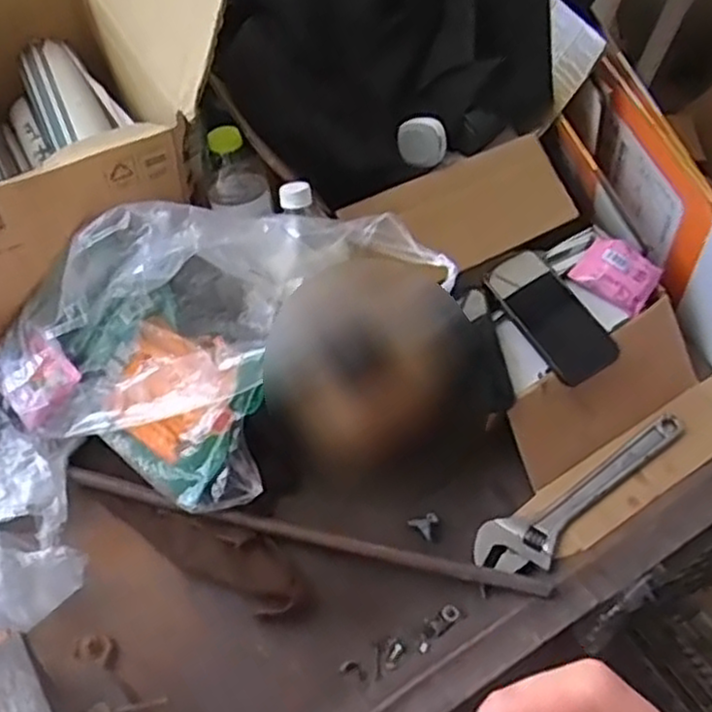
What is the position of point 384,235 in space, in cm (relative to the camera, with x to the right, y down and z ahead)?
(2.8, -11.8, 70.7)

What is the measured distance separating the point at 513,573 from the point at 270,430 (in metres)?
0.290

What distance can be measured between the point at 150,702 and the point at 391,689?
0.228 metres

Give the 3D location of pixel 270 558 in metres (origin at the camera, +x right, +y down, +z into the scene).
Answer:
(-0.086, 0.202, 0.723)

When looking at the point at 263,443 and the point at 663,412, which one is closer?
the point at 263,443

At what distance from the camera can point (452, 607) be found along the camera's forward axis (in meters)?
0.751

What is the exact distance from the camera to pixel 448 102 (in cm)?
86.7

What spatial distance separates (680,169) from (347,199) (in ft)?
1.306

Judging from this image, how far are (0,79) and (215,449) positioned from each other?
0.517 meters

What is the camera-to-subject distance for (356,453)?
764 mm

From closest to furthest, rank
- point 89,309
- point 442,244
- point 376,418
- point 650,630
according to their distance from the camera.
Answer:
point 89,309 → point 376,418 → point 442,244 → point 650,630

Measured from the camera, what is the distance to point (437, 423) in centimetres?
77.7

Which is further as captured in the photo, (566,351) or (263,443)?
(566,351)

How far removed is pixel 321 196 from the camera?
80.2 centimetres

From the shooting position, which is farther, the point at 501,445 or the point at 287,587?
the point at 501,445

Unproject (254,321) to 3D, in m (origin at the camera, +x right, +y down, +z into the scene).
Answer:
(-0.101, -0.034, 0.719)

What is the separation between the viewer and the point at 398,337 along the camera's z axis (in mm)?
757

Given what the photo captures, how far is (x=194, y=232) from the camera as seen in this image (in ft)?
2.090

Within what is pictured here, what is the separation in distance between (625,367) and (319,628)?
44.4cm

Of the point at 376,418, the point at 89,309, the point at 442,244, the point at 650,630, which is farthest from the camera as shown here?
the point at 650,630

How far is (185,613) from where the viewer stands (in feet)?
2.308

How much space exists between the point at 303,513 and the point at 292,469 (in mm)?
47

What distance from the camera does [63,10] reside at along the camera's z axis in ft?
2.688
